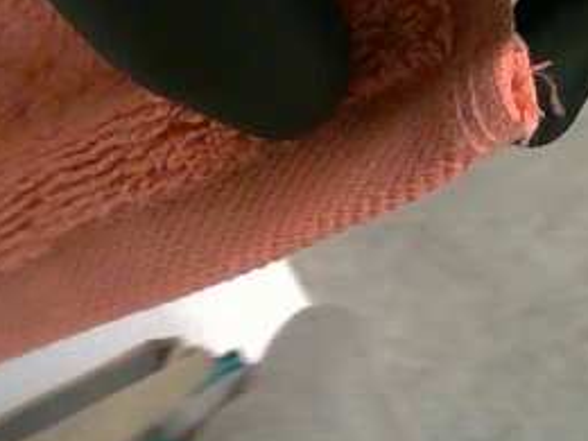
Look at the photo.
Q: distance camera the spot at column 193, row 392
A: The spot at column 193, row 392 lies at roughly 0.447 meters from the camera.
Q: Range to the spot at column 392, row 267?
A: The depth at the spot at column 392, row 267 is 0.750 meters.
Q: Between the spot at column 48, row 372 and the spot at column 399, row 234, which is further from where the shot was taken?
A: Checking the spot at column 399, row 234 against the spot at column 48, row 372, the farther from the camera turns out to be the spot at column 399, row 234.
